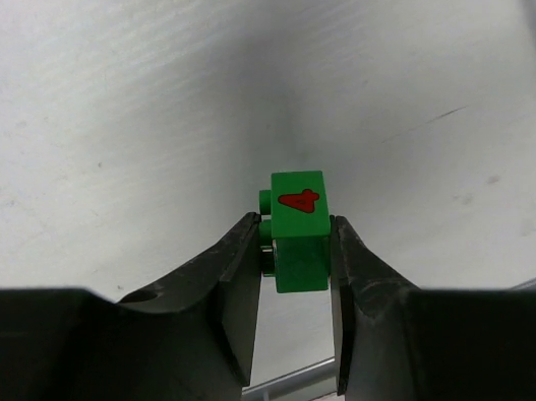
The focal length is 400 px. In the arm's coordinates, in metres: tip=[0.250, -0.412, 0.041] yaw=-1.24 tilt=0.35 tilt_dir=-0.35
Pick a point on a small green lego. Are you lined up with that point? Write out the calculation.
Small green lego: at (299, 235)
Spot straight below the gripper: (297, 224)
Gap right in the picture ≈ -0.002 m
Gap up in the picture ≈ 0.011 m (as if seen from straight overhead; perspective puts the point's pixel below the landing spot)
Picture right, in the arm's axes = (cos(yaw), sin(yaw)) = (cos(-1.24), sin(-1.24)) = (0.325, -0.946)
Picture up, in the arm's axes = (-sin(yaw), cos(yaw)) = (0.946, 0.325)
Move = gap right * picture right + gap up * picture up = -0.002 * (0.325, -0.946) + 0.011 * (0.946, 0.325) = (0.010, 0.005) m
Goal = tip + move = (0.250, -0.412) + (0.010, 0.005) = (0.260, -0.407) m
Length of the move = sqrt(0.010^2 + 0.005^2) = 0.011 m
Lined up (within 0.02 m)? 0.011 < 0.02, so yes
